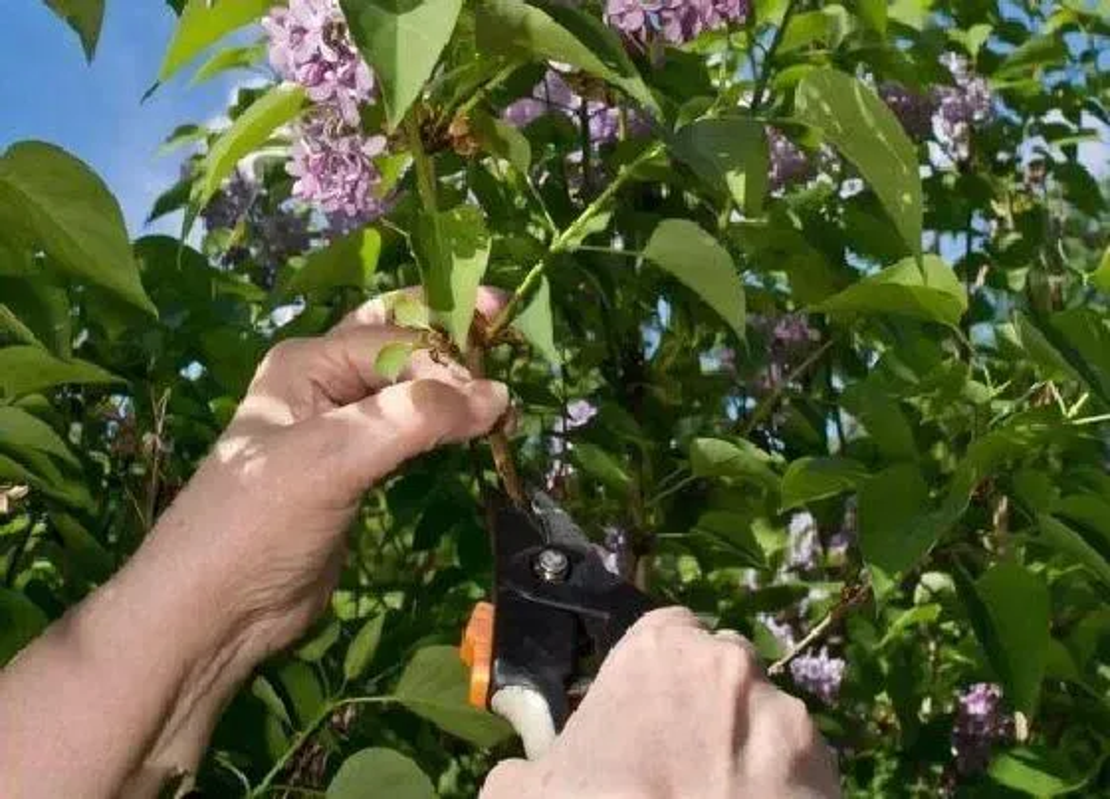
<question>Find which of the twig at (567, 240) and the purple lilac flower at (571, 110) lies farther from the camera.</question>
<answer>The purple lilac flower.</answer>
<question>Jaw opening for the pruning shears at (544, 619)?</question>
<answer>0.06 m.</answer>
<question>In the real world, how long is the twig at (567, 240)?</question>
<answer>0.11 m.</answer>
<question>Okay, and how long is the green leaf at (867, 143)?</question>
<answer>0.08 m.</answer>
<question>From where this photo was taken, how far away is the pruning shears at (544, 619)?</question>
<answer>1.32 m.</answer>
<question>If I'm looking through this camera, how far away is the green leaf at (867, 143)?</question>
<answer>1.30 m.</answer>
